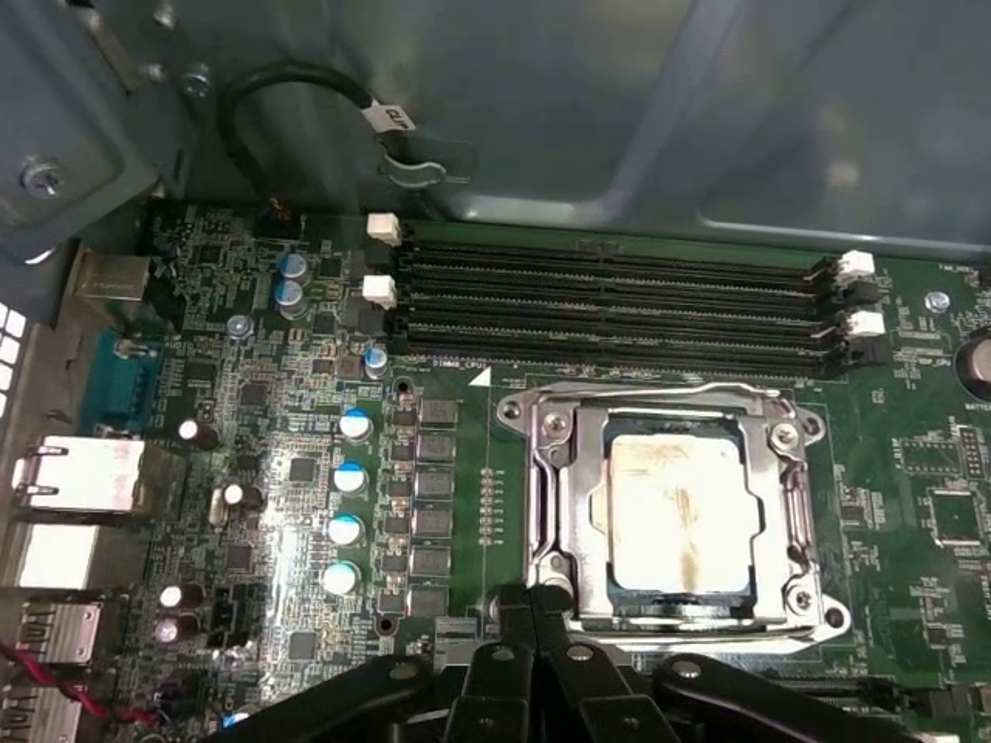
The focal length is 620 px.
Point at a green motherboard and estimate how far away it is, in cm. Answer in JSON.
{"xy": [900, 468], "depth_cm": 19.1}
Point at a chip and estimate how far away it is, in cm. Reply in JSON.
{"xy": [301, 641], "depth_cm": 16.0}
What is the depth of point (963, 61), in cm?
13.5
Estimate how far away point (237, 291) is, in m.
0.19
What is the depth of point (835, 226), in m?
0.20
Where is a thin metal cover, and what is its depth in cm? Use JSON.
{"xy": [683, 510], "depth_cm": 17.2}
